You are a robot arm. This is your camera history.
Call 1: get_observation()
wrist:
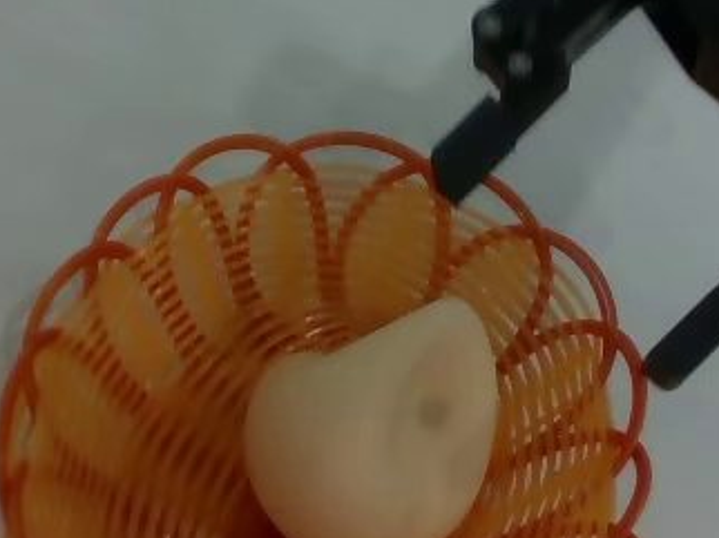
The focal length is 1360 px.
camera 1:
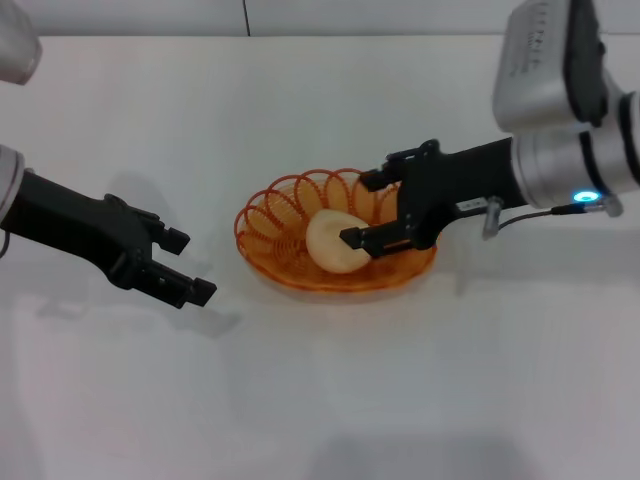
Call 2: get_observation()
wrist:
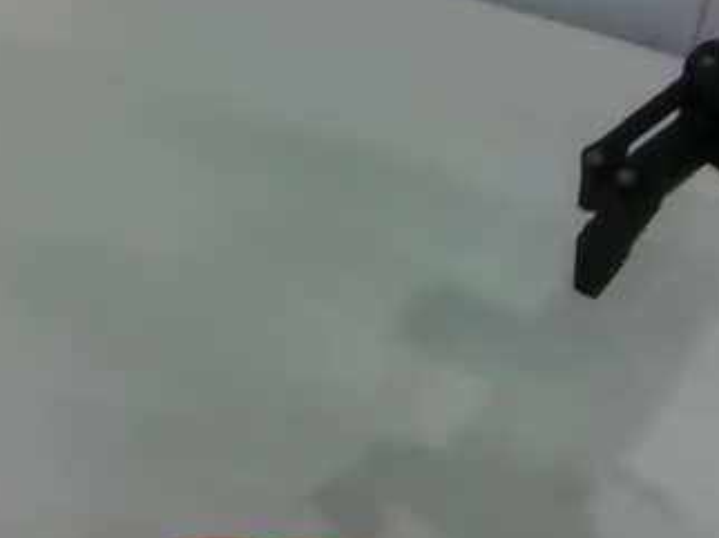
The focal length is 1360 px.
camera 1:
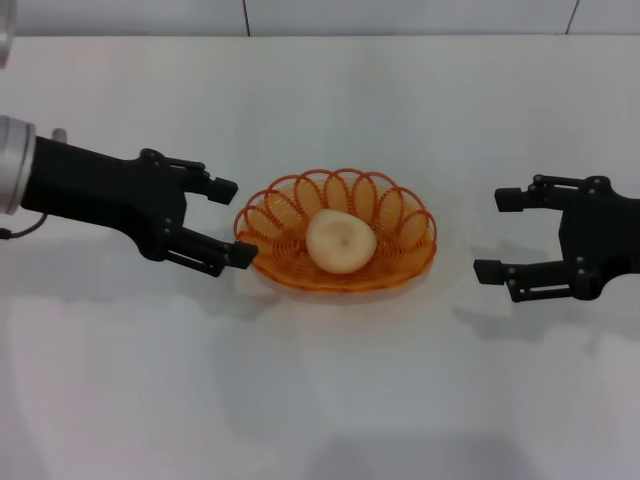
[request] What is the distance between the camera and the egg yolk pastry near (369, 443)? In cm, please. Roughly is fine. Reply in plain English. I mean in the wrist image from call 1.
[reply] Maybe 27 centimetres.
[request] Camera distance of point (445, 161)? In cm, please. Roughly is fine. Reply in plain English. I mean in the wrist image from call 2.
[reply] Estimated at 68 centimetres.
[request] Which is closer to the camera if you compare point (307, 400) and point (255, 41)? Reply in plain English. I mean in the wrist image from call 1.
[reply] Point (307, 400) is nearer.
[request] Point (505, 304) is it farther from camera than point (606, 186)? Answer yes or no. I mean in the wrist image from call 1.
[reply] no
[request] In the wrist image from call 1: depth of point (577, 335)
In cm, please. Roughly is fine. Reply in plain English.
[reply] The depth is 34 centimetres.
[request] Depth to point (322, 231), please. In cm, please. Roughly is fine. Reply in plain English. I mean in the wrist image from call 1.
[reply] Its depth is about 33 centimetres.
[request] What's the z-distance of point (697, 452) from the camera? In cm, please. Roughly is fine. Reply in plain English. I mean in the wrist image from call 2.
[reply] 52 centimetres from the camera.
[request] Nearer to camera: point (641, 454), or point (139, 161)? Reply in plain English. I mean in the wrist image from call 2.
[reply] The nearer one is point (641, 454).
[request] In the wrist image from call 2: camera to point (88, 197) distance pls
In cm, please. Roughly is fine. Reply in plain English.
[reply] 57 centimetres or so.
